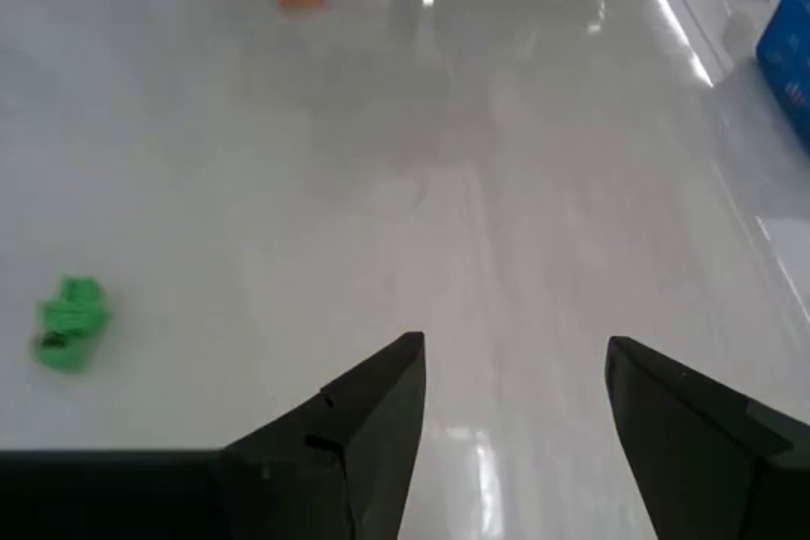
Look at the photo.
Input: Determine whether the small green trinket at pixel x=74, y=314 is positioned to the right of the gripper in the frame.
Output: no
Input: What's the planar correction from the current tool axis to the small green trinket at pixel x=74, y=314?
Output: left: 162mm, down: 24mm
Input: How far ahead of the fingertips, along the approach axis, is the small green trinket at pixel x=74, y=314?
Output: 71mm
